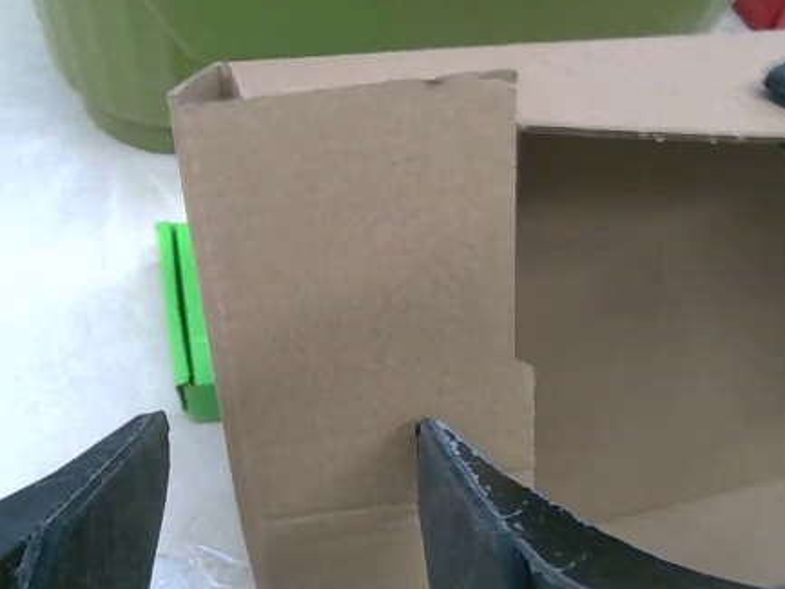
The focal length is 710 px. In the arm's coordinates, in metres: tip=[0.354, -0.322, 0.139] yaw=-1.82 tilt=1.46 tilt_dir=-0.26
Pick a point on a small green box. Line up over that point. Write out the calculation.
Small green box: pixel (180, 272)
Going straight down, the gripper lands at: (291, 435)
Gap right in the image ~ -0.046 m
Gap up in the image ~ 0.121 m
Image right, in the arm's axes = (cos(yaw), sin(yaw)) = (cos(-1.82), sin(-1.82)) = (-0.247, -0.969)
Image up, in the arm's axes = (-sin(yaw), cos(yaw)) = (0.969, -0.247)
Move = gap right * image right + gap up * image up = -0.046 * (-0.247, -0.969) + 0.121 * (0.969, -0.247) = (0.129, 0.015) m
New position = tip + move = (0.354, -0.322) + (0.129, 0.015) = (0.483, -0.307) m
Distance to move = sqrt(0.129**2 + 0.015**2) = 0.130 m
Lined up before the move (within 0.02 m)? 0.130 >= 0.02, so no
